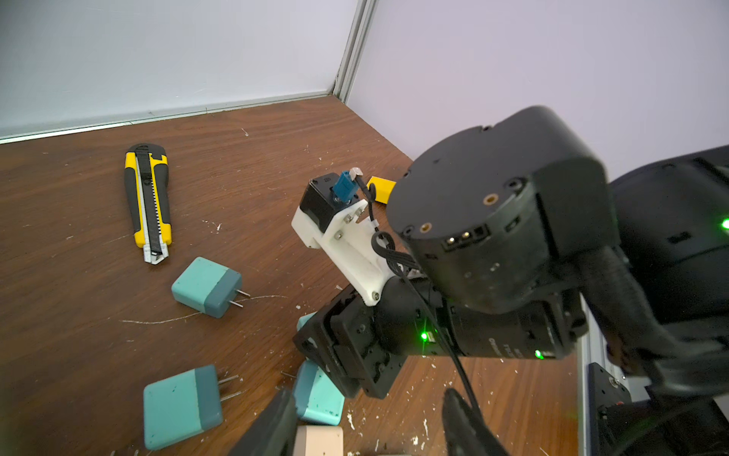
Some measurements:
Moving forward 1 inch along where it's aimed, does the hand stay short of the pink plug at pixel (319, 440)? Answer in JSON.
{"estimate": true}
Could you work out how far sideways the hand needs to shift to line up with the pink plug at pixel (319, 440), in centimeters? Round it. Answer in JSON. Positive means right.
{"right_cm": -4}
